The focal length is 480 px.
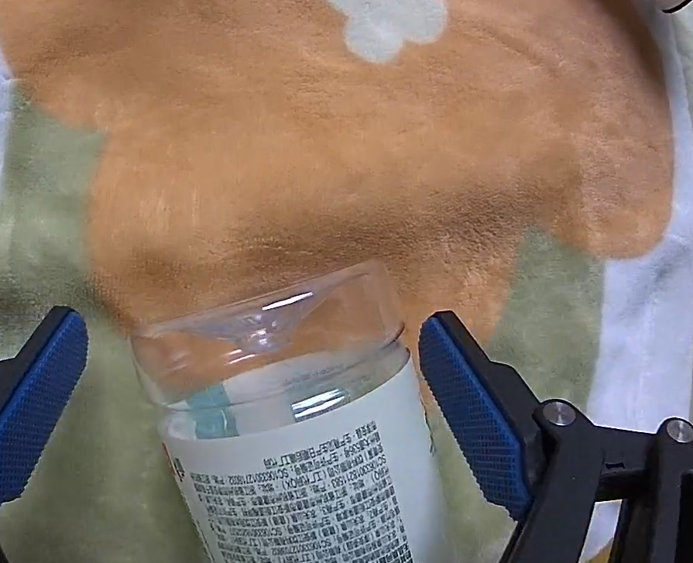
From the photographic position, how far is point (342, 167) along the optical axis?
136 millimetres

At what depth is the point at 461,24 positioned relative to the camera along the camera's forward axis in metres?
0.144

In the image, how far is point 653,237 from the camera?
0.548 ft

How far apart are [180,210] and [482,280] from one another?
9.5 centimetres

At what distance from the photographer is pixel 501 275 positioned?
0.495 ft

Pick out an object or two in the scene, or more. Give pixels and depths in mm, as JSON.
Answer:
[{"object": "white printed label", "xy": [317, 496], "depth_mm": 84}, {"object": "flowered blanket", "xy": [255, 117], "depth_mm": 130}]

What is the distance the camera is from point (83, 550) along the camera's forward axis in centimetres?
12.2

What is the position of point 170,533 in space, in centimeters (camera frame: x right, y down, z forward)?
(-5.0, 8.3, 13.0)

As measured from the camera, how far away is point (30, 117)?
0.111 meters

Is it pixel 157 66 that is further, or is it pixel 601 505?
pixel 601 505

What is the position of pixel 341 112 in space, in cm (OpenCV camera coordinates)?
(-0.1, -5.0, 13.6)

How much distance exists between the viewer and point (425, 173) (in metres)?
0.142

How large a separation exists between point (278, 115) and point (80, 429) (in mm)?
112

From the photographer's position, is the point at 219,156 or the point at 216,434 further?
the point at 219,156

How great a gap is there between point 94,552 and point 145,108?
14.4 centimetres

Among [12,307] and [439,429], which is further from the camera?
[439,429]

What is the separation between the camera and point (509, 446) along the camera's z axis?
80 millimetres

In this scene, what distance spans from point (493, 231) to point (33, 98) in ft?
0.488
